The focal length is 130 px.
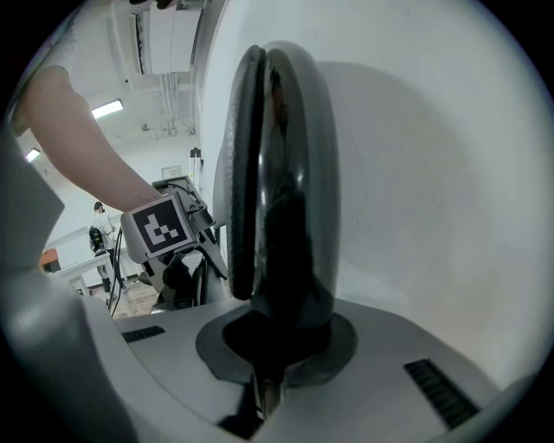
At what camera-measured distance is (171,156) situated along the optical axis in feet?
7.50

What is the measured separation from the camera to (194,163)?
1.60 m

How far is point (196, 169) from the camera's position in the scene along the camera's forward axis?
162.9 cm

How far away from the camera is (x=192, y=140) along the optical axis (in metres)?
2.47

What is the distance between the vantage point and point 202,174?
1824 millimetres
